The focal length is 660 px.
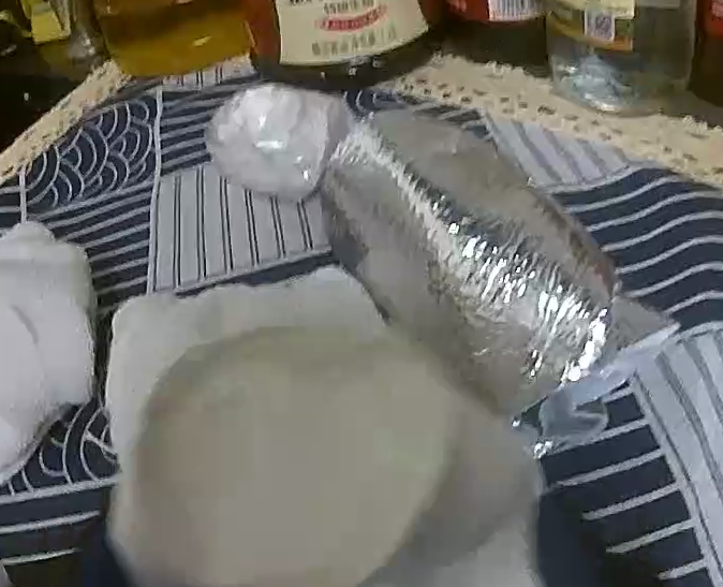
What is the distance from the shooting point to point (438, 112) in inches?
11.04

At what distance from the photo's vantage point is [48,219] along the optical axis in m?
0.291

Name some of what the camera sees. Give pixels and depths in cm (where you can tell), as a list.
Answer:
- small film-wrapped white ball (270, 137)
- foil-wrapped roll (469, 255): 14.6 cm
- white paper bowl (297, 470)

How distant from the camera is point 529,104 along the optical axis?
27.3 cm

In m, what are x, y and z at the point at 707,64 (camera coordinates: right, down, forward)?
(0.147, -0.098, 0.241)

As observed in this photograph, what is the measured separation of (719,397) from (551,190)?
101mm

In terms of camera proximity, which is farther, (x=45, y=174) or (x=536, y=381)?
(x=45, y=174)

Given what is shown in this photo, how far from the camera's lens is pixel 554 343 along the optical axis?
0.445ft

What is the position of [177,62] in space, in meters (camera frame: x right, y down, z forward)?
(-0.104, -0.134, 0.353)

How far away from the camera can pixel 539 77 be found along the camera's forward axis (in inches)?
11.22

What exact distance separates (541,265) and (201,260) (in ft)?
0.480

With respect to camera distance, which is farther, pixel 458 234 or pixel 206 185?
pixel 206 185

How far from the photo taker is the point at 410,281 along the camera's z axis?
151mm

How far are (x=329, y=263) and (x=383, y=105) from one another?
0.098 meters

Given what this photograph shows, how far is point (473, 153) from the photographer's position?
6.34 inches

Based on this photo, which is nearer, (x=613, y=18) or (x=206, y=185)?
(x=613, y=18)

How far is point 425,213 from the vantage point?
0.152m

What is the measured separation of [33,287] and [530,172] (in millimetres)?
181
